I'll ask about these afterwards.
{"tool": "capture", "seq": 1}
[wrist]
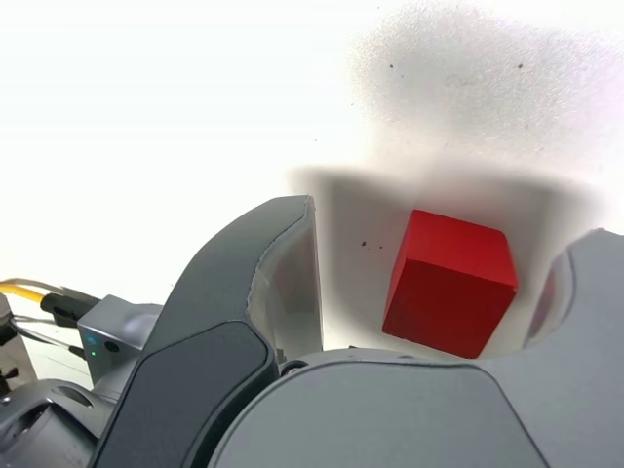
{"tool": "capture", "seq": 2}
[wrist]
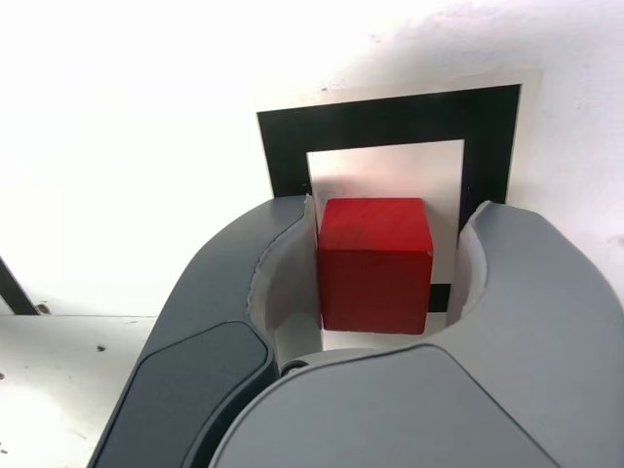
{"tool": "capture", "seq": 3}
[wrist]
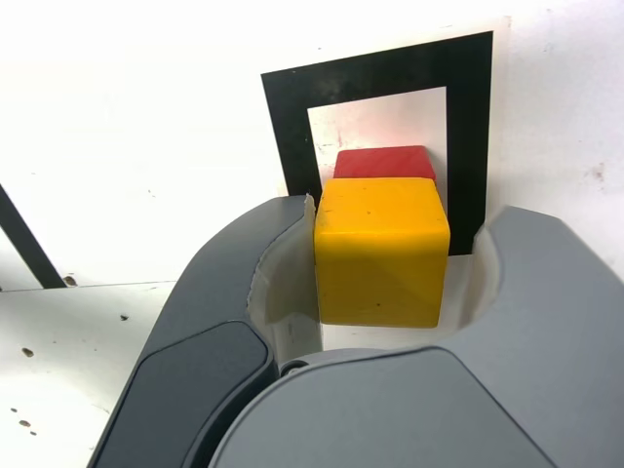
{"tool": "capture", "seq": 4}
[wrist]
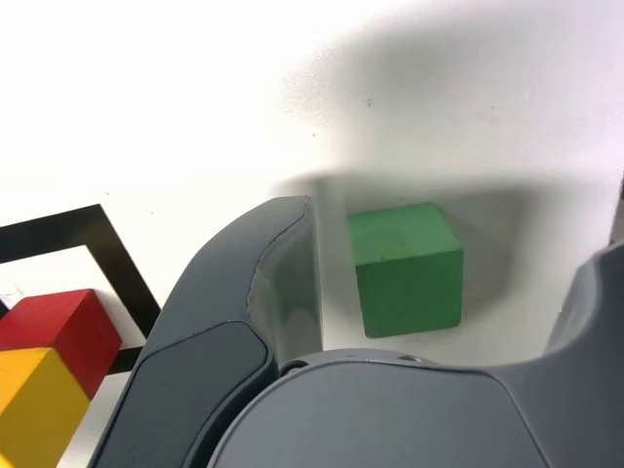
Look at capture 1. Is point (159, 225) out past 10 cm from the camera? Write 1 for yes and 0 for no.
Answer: 1
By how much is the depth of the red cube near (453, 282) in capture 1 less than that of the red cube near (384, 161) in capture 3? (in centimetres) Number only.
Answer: 3.0
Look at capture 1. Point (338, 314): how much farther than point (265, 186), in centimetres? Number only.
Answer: 2.8
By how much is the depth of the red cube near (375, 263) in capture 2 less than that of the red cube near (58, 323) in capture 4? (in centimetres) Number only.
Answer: 4.5
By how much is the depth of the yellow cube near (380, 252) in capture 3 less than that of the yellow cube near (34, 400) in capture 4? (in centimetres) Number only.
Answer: 3.3
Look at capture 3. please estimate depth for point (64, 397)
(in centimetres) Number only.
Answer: 33.2
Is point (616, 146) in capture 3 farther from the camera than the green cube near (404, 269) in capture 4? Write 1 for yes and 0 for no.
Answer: 1
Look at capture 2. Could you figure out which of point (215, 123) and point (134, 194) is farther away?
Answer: point (134, 194)
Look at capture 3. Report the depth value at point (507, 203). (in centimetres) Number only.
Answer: 18.6
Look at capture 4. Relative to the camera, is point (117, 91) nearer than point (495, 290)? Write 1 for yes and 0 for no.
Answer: 1
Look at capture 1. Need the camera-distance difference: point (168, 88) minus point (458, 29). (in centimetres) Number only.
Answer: 4.4
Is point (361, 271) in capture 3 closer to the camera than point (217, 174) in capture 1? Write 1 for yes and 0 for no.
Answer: 1
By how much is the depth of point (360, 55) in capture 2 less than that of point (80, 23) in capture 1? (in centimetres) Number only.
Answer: 3.7
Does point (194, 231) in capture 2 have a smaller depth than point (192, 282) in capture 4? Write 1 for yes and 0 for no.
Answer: 0
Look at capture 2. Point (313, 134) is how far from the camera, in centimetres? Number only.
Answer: 15.3
